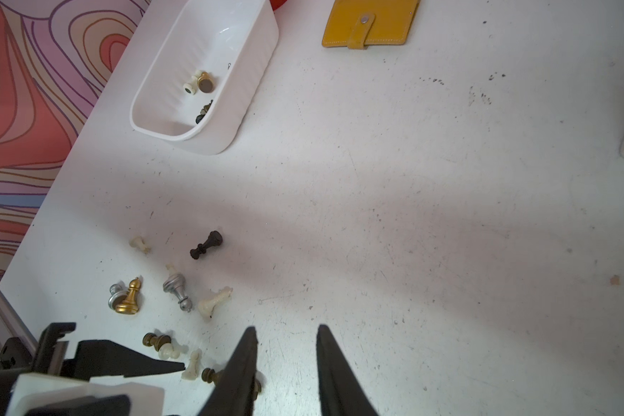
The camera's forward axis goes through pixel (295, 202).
- Tell me the x, y, z offset in inches from the gripper's fingertips to the yellow wallet, along camera axes x right, y down, z forward.
= (4.0, -10.3, 7.9)
- Locate the black pawn relative to the gripper fingertips. Express the answer as x, y, z in inches on the camera axes x right, y down, z forward.
= (-3.4, -0.3, 7.5)
